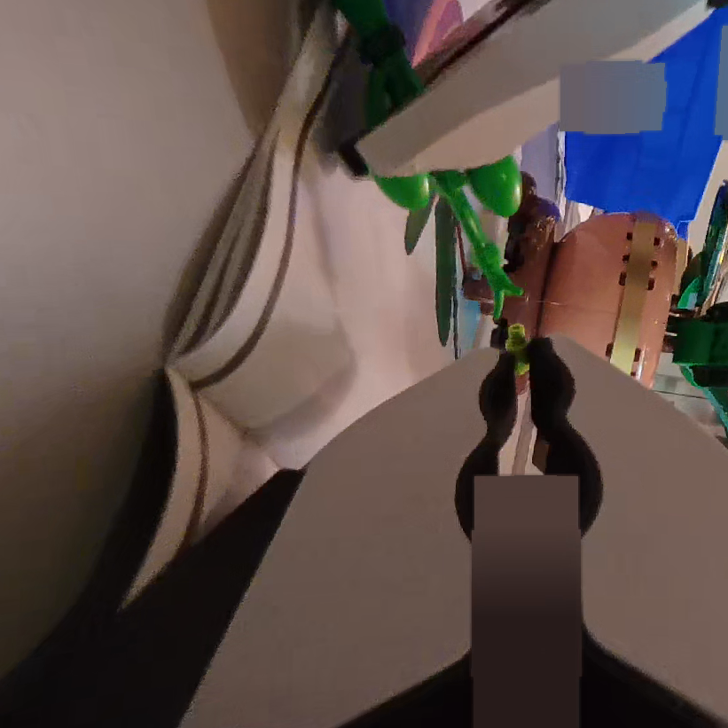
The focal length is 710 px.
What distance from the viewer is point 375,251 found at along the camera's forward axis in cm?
15.5

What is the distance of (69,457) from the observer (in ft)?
0.267

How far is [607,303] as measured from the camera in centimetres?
23.4

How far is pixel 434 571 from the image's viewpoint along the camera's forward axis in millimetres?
79

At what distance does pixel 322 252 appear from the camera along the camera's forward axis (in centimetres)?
12.8

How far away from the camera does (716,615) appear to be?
6.6 centimetres
